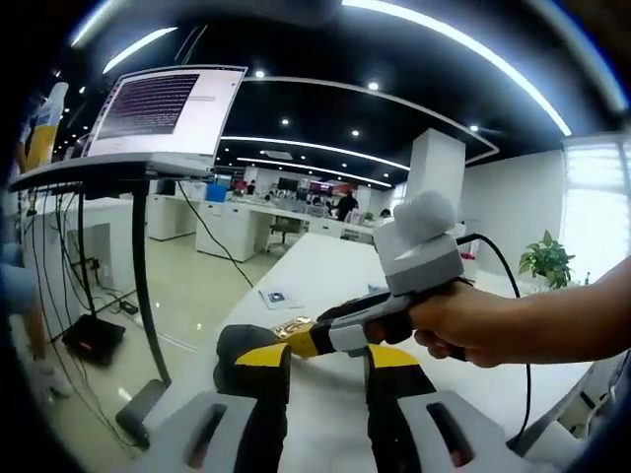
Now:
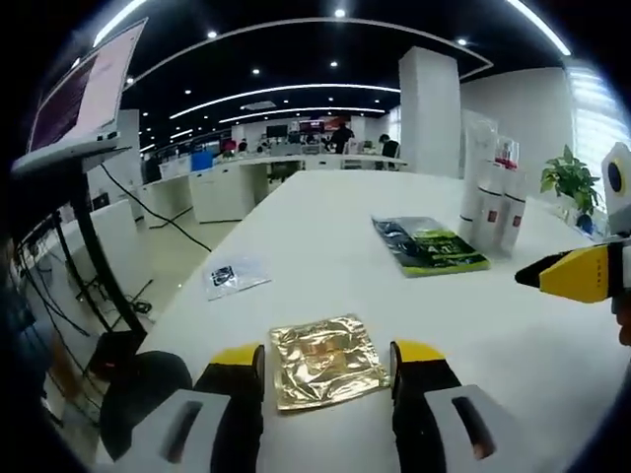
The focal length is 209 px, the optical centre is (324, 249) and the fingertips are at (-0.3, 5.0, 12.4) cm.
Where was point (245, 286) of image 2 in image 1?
[293, 306]
